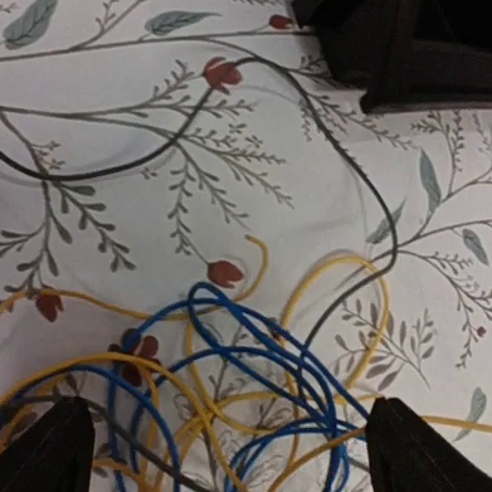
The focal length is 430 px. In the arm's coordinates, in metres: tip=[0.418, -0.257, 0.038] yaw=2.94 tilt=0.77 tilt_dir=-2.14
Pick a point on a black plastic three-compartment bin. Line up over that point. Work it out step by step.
Black plastic three-compartment bin: pixel (491, 6)
Where the gripper would land: (193, 397)
Offset right in the image ~ 0.146 m
Offset up in the image ~ 0.174 m
Image right, in the arm's axes = (cos(yaw), sin(yaw)) = (cos(2.94), sin(2.94)) = (-0.980, 0.200)
Image up, in the arm's axes = (-sin(yaw), cos(yaw)) = (-0.200, -0.980)
Move = offset right * image right + offset up * image up = 0.146 * (-0.980, 0.200) + 0.174 * (-0.200, -0.980) = (-0.178, -0.141) m
New position = tip + move = (0.418, -0.257) + (-0.178, -0.141) = (0.240, -0.398) m
Distance to move = sqrt((-0.178)**2 + (-0.141)**2) = 0.227 m
Lined up before moving (within 0.02 m)? 0.227 >= 0.02, so no
